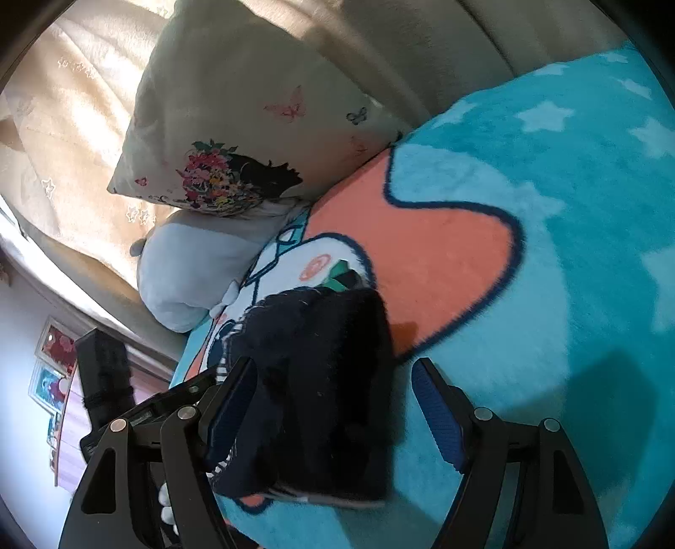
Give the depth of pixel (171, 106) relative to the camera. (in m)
0.178

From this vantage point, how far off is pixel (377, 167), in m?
0.257

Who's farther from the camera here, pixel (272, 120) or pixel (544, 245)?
pixel (272, 120)

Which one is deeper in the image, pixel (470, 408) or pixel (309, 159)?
pixel (309, 159)

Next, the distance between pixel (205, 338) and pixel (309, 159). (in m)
0.356

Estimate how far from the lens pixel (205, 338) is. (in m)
0.431

